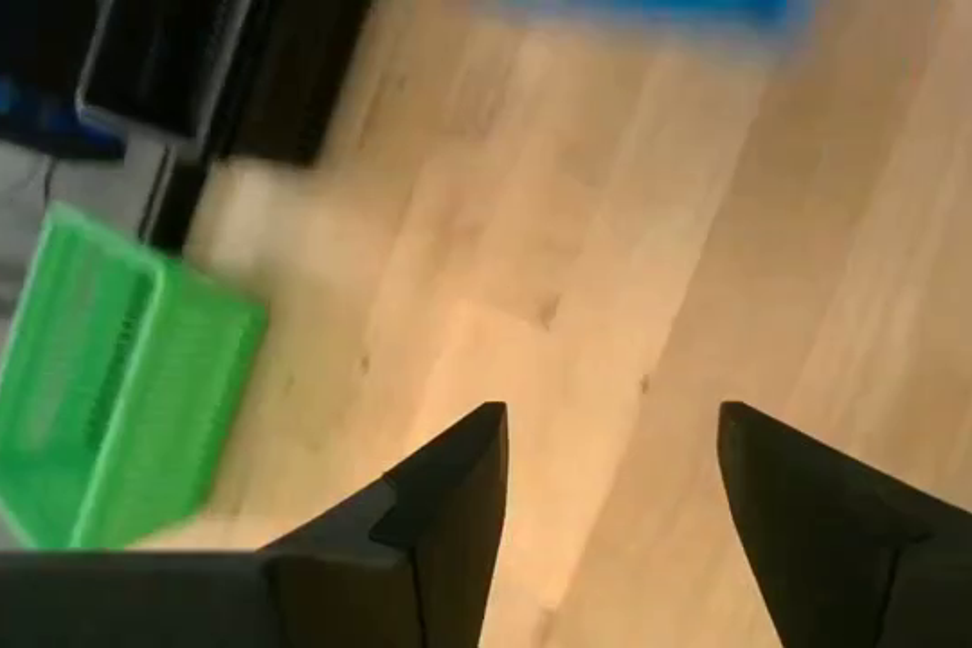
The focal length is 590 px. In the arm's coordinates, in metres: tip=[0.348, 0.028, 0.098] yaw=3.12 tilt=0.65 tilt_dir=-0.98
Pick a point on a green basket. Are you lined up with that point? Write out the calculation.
Green basket: at (98, 314)
Where the gripper would land if lowered straight down: (712, 428)
Error right in the image ≈ -0.336 m
Error up in the image ≈ 0.066 m
Image right, in the arm's axes = (cos(yaw), sin(yaw)) = (cos(3.12), sin(3.12)) = (-1.000, 0.022)
Image up, in the arm's axes = (-sin(yaw), cos(yaw)) = (-0.022, -1.000)
Move = error right × image right + error up × image up = -0.336 × (-1.000, 0.022) + 0.066 × (-0.022, -1.000) = (0.335, -0.073) m
New position = tip + move = (0.348, 0.028) + (0.335, -0.073) = (0.683, -0.045) m
Length of the move = √(0.335² + (-0.073)²) = 0.343 m
Lined up (within 0.02 m)? 0.343 ≥ 0.02, so no
